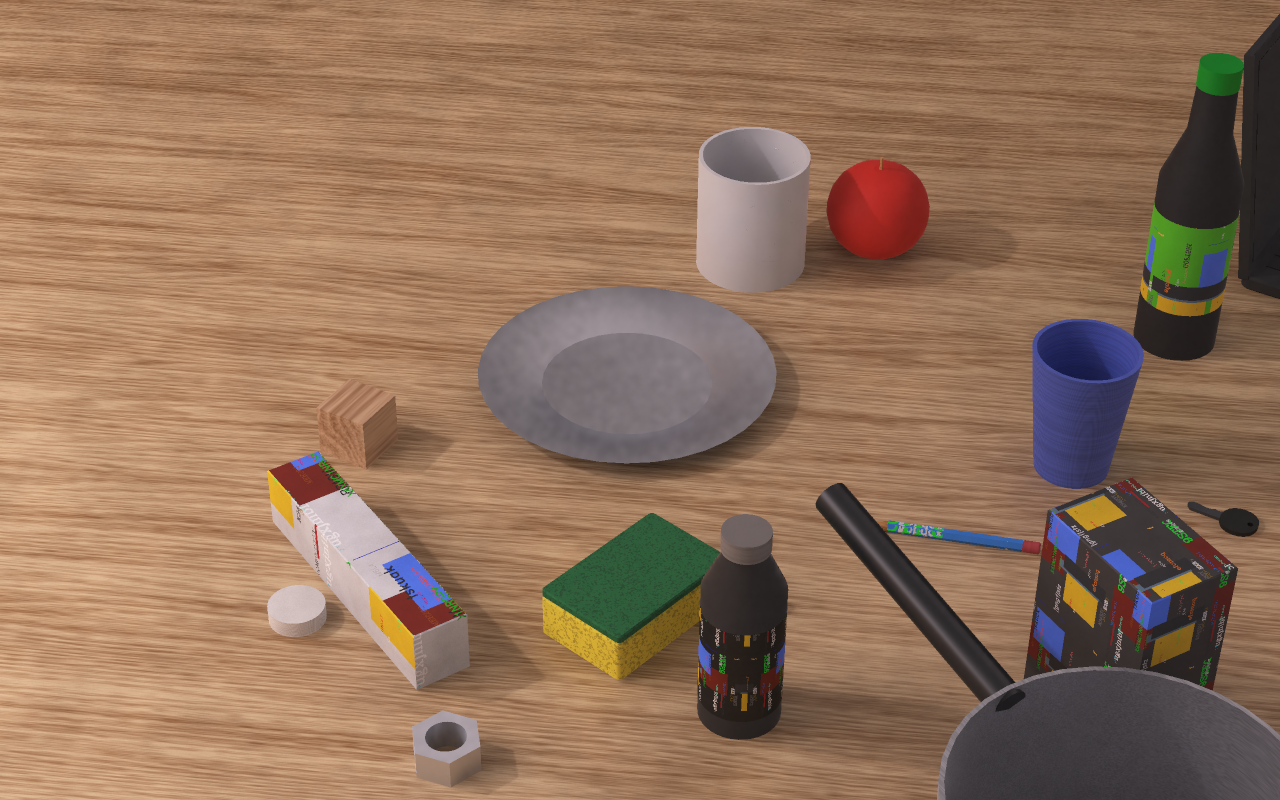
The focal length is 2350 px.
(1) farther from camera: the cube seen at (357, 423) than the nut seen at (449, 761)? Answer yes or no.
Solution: Yes.
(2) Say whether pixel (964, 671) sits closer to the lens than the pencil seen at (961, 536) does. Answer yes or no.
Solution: Yes.
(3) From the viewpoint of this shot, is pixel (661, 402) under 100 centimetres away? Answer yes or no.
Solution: No.
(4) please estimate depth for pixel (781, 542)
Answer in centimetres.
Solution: 157 centimetres.
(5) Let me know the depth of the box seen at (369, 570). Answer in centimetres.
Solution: 147 centimetres.
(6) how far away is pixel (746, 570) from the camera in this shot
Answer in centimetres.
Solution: 135 centimetres.
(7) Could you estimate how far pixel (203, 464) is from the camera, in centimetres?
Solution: 163 centimetres.
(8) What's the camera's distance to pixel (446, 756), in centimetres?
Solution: 138 centimetres.
